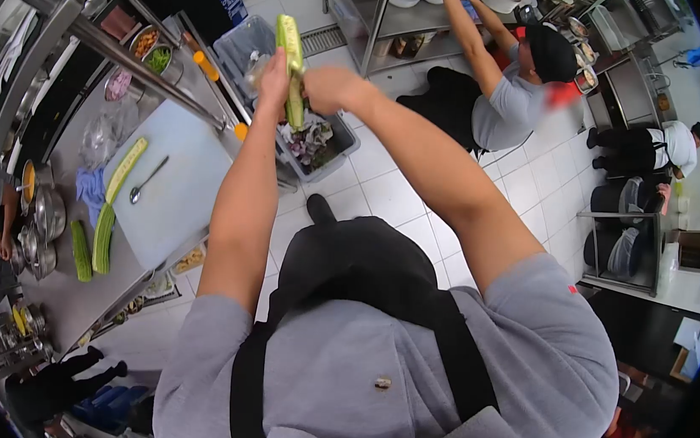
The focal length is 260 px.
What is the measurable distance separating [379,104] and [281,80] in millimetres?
196

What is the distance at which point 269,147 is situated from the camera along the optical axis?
38.0 centimetres

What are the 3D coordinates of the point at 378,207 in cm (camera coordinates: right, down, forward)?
(15.9, -6.1, 143.1)

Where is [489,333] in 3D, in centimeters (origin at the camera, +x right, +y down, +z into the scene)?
(10.9, 9.1, 16.8)

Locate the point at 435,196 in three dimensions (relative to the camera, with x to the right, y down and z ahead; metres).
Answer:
(0.102, -0.025, 0.298)

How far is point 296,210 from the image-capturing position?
1.368m

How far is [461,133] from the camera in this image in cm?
158.4

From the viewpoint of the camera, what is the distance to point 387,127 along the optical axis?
30.4 cm

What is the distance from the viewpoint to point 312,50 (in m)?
1.396

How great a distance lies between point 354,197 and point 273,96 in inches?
42.16

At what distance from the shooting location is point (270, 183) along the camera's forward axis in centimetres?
36.3

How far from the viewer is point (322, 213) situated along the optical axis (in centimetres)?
137.5

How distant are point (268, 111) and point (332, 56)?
124.6 cm

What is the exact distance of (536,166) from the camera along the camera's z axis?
1.541m

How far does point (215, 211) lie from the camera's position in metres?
0.318
